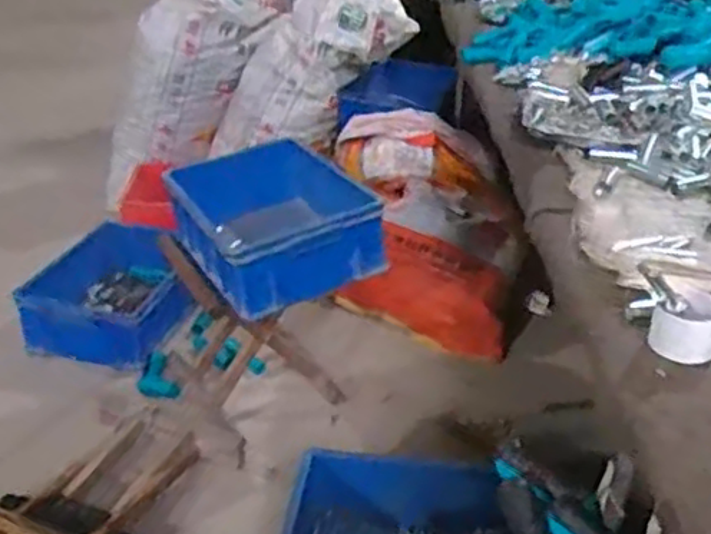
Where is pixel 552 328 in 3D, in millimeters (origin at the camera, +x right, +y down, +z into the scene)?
(418, 131, 1695)

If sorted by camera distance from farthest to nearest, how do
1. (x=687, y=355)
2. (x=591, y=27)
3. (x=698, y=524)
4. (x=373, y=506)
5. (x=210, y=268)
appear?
1. (x=591, y=27)
2. (x=210, y=268)
3. (x=373, y=506)
4. (x=687, y=355)
5. (x=698, y=524)

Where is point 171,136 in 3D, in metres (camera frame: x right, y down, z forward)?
(-0.489, -0.346, 2.128)

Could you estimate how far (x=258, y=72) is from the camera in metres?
2.164

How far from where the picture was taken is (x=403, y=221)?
1772 millimetres

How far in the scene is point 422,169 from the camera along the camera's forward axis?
182.9 centimetres

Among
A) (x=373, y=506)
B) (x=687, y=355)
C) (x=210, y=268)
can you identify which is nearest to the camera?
(x=687, y=355)

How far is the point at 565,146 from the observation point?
1216 mm

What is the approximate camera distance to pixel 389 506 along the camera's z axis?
1.266m

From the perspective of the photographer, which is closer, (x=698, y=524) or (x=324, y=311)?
(x=698, y=524)

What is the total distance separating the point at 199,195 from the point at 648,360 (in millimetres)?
941

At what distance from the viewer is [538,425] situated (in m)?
1.496

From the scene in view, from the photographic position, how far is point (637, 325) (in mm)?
823

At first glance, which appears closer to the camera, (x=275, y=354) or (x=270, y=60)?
(x=275, y=354)

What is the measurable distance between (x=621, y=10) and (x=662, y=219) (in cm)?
74.6

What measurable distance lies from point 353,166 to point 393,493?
957 mm

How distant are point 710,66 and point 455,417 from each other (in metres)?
0.758

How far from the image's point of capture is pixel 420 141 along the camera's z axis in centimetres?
186.7

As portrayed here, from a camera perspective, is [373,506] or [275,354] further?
[275,354]

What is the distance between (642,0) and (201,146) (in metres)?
1.201

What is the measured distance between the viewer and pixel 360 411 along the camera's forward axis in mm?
1572

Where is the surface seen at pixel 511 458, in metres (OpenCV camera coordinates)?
(0.157, 0.194, 0.805)

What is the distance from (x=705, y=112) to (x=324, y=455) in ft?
2.644
